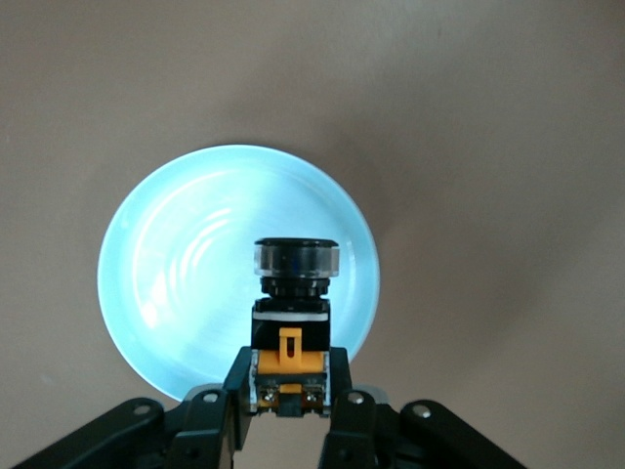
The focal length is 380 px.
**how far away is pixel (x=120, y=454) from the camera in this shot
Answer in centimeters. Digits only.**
10

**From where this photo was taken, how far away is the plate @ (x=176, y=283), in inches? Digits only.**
10

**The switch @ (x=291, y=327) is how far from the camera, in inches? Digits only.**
5

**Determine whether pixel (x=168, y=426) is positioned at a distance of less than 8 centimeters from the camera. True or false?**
False

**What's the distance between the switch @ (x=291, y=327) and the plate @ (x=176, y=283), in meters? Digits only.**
0.15

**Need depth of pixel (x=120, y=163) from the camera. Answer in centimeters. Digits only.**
25

